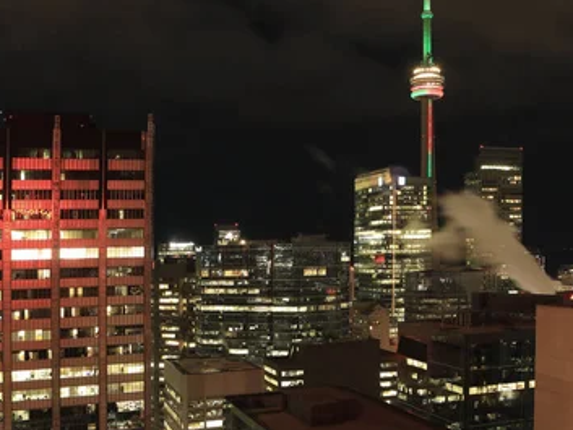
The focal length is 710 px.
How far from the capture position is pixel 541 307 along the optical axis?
52868mm

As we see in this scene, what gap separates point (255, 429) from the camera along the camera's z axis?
2903 inches

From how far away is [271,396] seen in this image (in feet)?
264

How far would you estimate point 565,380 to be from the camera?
51.3 meters

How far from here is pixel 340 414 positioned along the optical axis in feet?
238

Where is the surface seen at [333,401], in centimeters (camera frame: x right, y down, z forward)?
(488, 1913, 7318)

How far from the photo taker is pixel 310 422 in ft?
234

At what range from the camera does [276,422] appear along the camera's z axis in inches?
2904

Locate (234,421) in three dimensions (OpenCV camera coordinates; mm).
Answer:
(-5745, 22954, 79972)

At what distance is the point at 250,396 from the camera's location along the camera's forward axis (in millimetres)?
80776

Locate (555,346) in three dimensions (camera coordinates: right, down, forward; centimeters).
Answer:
(1994, 970, 5199)

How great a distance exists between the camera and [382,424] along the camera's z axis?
236 feet
